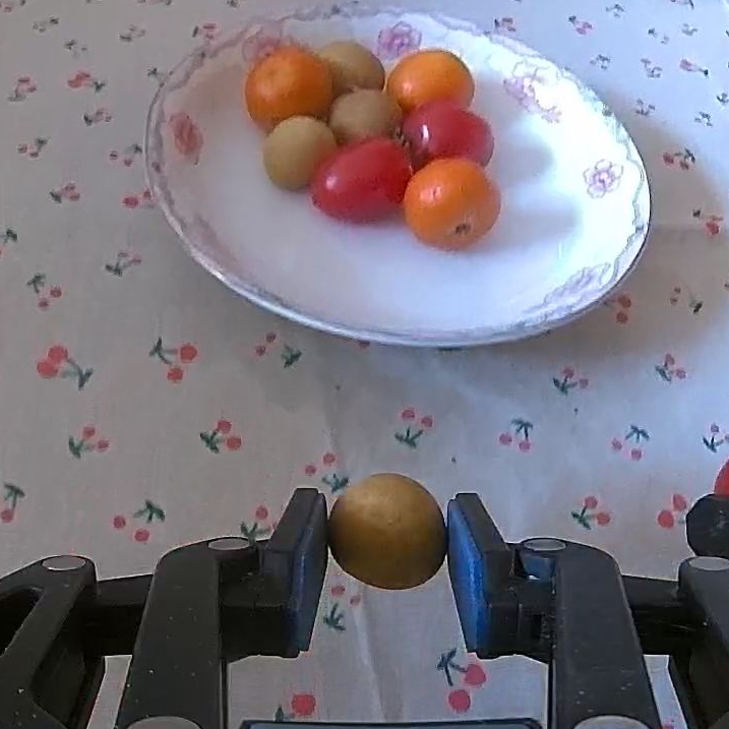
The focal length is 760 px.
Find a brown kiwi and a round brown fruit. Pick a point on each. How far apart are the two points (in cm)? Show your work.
Brown kiwi: at (363, 114), depth ≈ 27.9 cm
Round brown fruit: at (385, 527), depth ≈ 14.6 cm
Difference across the image ≈ 12.1 cm
Depth difference = 27.9 - 14.6 = 13.3 cm
Total distance = sqrt(difference across the image^2 + depth difference^2) = sqrt(12.1^2 + 13.3^2) = 18.0 cm
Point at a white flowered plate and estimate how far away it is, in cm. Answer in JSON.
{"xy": [566, 164], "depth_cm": 30.1}
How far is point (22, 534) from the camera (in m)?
0.194
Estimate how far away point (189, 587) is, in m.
0.092
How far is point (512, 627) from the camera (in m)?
0.100
